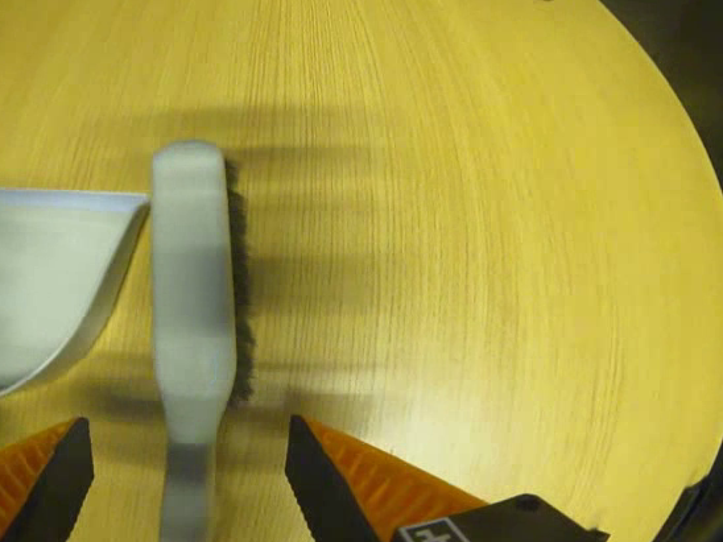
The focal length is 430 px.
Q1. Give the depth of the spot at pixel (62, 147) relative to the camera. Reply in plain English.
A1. Approximately 18.9 cm.

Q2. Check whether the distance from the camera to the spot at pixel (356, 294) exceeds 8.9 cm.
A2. Yes.

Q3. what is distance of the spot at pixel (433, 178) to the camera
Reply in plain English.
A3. It's 22.5 cm away.

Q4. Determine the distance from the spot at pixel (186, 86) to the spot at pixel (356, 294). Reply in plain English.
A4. Around 16.7 cm, point to point.

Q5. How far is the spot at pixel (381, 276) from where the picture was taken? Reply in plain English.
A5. I'd estimate 20.5 cm.

